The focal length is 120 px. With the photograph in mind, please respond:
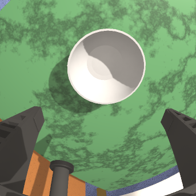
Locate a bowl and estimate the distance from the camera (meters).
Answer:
(106, 66), 0.219 meters

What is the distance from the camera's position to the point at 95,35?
16.7 centimetres

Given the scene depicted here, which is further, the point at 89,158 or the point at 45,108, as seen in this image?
the point at 89,158

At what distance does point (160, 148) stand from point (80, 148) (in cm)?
28.7

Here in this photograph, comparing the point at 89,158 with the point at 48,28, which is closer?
the point at 48,28

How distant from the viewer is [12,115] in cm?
27.3

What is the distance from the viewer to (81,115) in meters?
0.279

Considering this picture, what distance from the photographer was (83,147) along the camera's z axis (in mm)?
344

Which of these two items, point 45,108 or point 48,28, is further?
point 45,108

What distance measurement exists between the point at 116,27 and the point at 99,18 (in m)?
0.035

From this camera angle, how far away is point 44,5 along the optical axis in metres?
0.154

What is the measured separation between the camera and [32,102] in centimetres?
25.4

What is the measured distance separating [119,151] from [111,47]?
31.7cm

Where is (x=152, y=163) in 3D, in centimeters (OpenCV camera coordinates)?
(23.7, 29.6, 45.7)

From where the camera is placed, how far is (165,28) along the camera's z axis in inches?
7.40

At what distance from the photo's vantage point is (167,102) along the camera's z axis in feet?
0.923

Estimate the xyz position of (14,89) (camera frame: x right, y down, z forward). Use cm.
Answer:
(-18.9, -1.3, 23.5)

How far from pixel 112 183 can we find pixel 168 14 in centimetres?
71.2
